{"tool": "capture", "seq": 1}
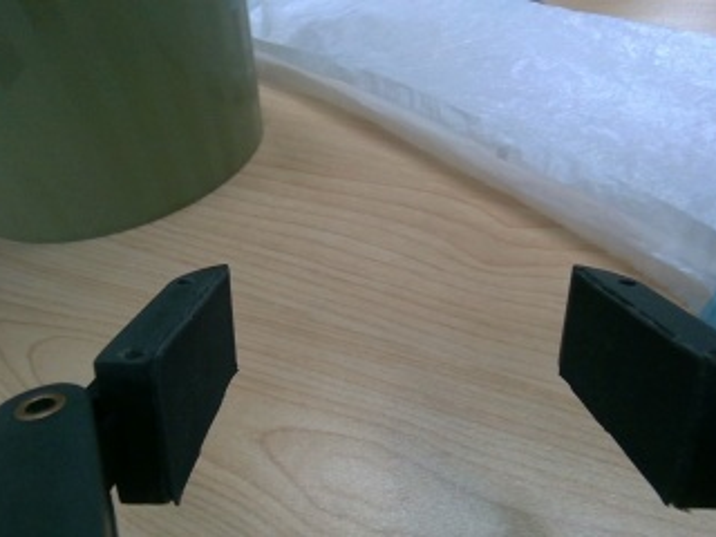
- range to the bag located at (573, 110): 10.3 inches
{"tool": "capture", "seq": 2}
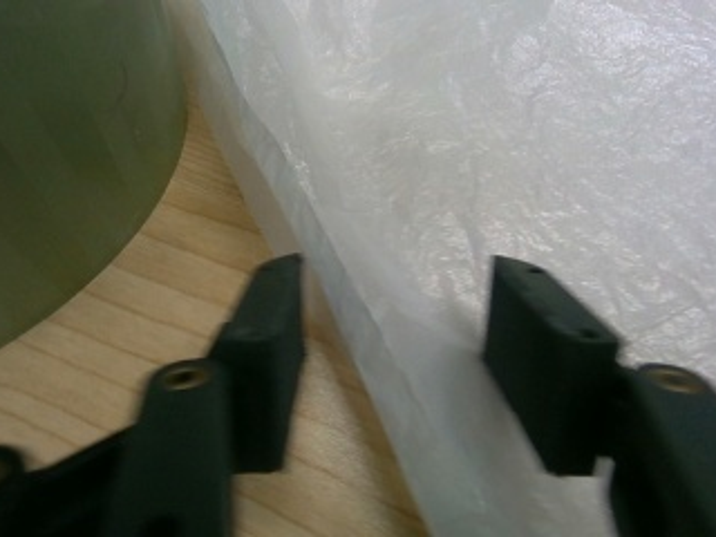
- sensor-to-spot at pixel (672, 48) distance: 6.4 inches
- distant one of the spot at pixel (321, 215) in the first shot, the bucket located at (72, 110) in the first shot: The spot at pixel (321, 215) in the first shot
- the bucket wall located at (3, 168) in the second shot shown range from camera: 3.4 inches
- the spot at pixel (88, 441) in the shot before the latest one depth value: 2.2 inches
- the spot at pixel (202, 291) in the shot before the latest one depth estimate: 3.3 inches
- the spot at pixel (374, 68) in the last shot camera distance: 6.1 inches
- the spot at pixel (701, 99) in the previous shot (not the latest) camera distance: 10.2 inches
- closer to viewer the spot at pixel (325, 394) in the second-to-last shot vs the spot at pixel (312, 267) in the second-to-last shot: The spot at pixel (325, 394) in the second-to-last shot
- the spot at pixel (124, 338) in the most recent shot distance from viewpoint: 4.3 inches
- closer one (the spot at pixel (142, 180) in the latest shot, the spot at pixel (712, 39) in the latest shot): The spot at pixel (142, 180) in the latest shot
